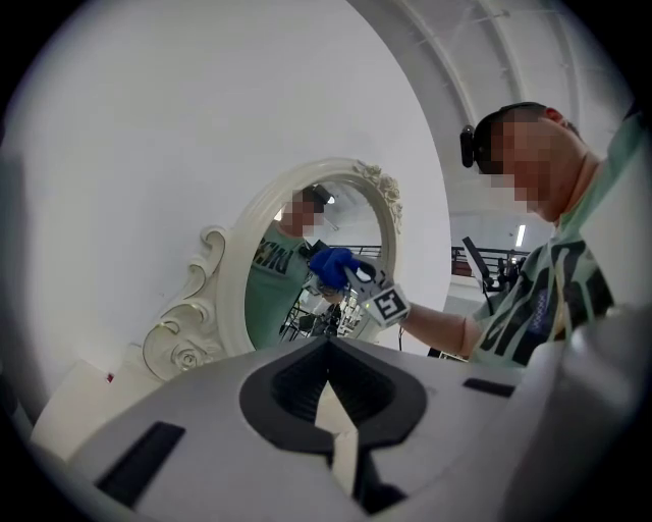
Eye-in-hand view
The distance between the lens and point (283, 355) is 7.7 centimetres.
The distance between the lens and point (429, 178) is 87.8 centimetres.
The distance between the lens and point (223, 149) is 21.5 centimetres.
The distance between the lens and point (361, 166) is 38.4 centimetres.
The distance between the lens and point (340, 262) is 37.8 centimetres.
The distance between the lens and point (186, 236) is 20.2 centimetres.
